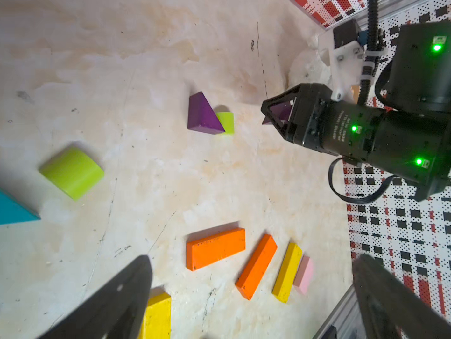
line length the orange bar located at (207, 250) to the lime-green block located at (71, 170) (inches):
6.7
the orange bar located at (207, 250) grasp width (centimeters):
3.3
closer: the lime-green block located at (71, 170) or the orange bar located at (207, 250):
lime-green block
